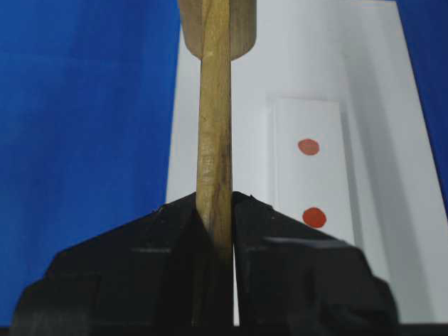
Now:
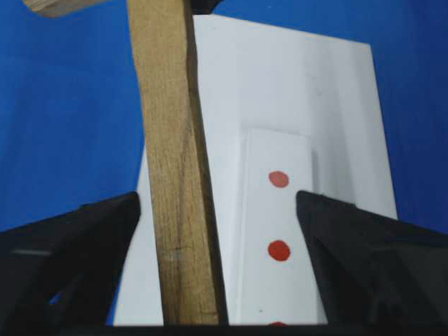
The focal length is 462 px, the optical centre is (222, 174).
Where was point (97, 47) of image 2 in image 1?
[121, 36]
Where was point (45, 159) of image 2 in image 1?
[80, 148]
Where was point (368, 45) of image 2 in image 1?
[394, 2]
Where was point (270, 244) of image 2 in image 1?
[305, 211]
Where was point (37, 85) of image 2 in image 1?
[67, 79]
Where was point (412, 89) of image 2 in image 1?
[445, 43]
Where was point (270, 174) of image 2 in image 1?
[299, 142]
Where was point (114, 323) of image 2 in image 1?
hidden
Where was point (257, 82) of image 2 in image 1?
[281, 53]
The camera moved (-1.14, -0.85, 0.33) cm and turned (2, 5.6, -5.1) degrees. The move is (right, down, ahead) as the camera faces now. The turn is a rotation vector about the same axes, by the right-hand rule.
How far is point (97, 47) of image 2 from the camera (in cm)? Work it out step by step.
Same point in image 1: (121, 36)
Lens distortion: small
With the camera's turn undone = (121, 36) rotated by (-2, -5.6, 5.1) degrees = (86, 40)
Shift in x = 86 - 97 = -11 px
Pixels from centre = 86 - 222 = -136 px
Depth = (focal length × move right - pixels from centre × move ahead) / shift = (462 × (-1.14) - (-136) × 0.33) / (-11) = (-526.68 - (-44.88)) / (-11) = -481.8 / (-11) = 43.8 cm
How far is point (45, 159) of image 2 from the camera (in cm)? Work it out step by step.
Same point in image 1: (80, 148)
Lens distortion: small
With the camera's turn undone = (80, 148) rotated by (-2, -5.6, 5.1) degrees = (32, 149)
Shift in x = 32 - 45 = -13 px
Pixels from centre = 32 - 222 = -190 px
Depth = (focal length × move right - pixels from centre × move ahead) / shift = (462 × (-1.14) - (-190) × 0.33) / (-13) = (-526.68 - (-62.7)) / (-13) = -463.98 / (-13) = 35.7 cm
